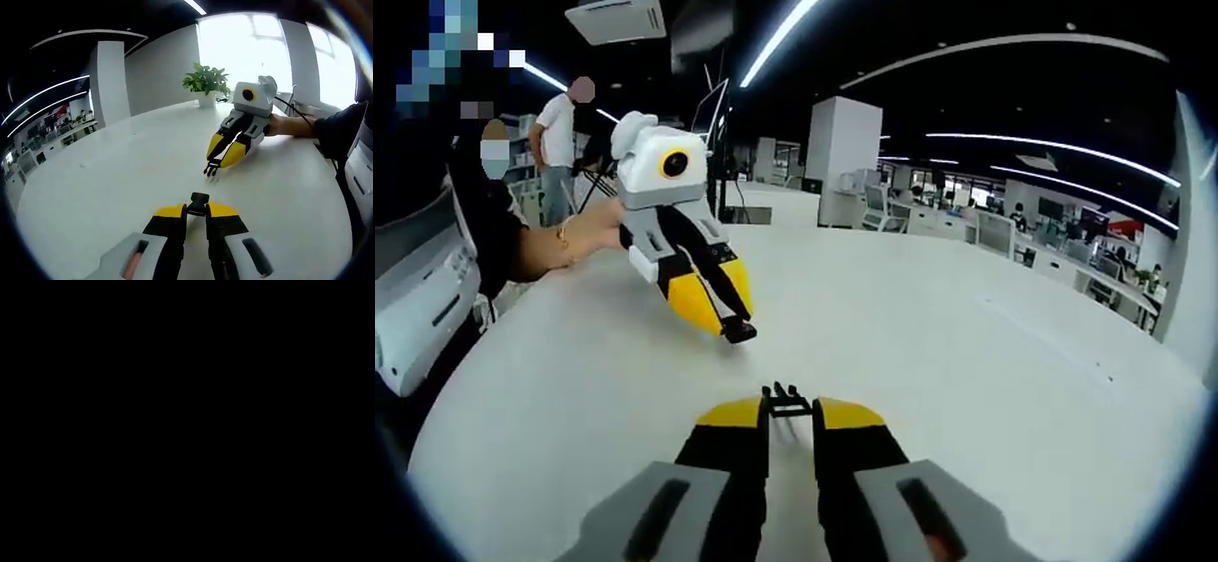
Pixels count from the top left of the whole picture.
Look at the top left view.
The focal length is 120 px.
Prompt: Which of the wide white table at column 105, row 175 and the buckle at column 199, row 204 is at the greater distance from the camera?
a) the wide white table
b) the buckle
Response: a

Prompt: What's the z-distance of point column 198, row 175 from the camera?
a) 14.7 inches
b) 7.7 inches
Response: b

Prompt: Depth comparison between the potted plant at column 205, row 81 and point column 223, row 229: which is farther?
a) point column 223, row 229
b) the potted plant at column 205, row 81
Response: b

